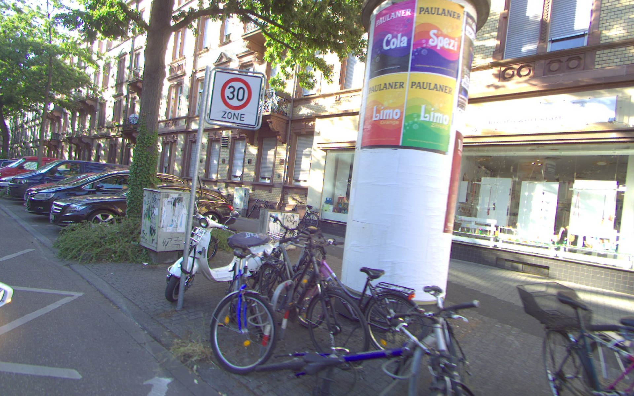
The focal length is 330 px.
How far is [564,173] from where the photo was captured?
12431mm

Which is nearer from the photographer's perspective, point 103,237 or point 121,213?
point 103,237

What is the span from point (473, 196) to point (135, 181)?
974 centimetres

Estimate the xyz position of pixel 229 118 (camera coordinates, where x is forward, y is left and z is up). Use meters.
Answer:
(3.88, 1.05, 1.01)

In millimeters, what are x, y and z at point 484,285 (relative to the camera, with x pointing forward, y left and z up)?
(6690, -3417, -1550)

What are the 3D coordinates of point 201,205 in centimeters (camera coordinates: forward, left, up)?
(987, 354, 4)

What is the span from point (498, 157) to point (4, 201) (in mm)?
19554

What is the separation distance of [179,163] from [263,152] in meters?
7.75

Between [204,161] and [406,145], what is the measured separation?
672 inches

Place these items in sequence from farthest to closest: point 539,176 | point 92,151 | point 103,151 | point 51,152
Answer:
1. point 51,152
2. point 92,151
3. point 103,151
4. point 539,176

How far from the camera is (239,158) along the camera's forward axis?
17.1 metres

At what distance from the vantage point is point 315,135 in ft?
43.1

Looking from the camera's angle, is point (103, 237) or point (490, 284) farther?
point (490, 284)

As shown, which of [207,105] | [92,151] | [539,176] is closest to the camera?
[207,105]

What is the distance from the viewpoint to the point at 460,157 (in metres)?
4.08

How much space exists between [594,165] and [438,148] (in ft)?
32.0

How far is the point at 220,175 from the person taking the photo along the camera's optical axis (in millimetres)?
17769

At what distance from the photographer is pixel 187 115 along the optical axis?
20.4 metres

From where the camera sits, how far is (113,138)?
93.8 feet

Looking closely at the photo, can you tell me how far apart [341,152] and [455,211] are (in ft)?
29.1

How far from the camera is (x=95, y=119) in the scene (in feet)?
107

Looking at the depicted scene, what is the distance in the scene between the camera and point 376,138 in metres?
3.99

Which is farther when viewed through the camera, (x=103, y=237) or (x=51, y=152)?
(x=51, y=152)
